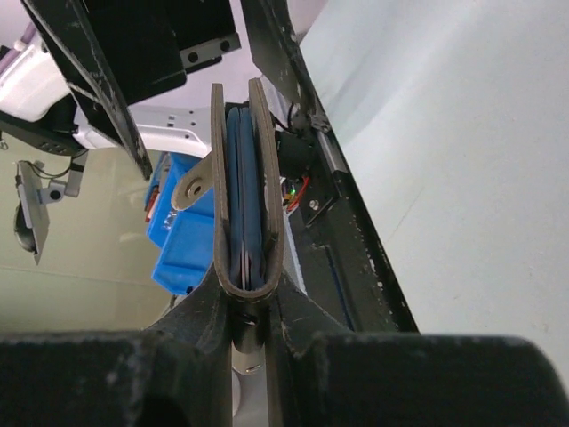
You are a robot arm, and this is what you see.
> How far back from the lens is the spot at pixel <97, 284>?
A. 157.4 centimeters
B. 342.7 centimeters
A.
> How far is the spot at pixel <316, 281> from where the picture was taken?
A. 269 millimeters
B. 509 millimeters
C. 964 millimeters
B.
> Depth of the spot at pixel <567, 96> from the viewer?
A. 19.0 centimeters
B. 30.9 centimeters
B.
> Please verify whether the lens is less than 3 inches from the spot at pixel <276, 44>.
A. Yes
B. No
B.
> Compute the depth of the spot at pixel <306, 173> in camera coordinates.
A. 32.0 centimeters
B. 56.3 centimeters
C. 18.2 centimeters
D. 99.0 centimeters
B.
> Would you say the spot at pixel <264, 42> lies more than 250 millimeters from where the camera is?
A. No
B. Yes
A.
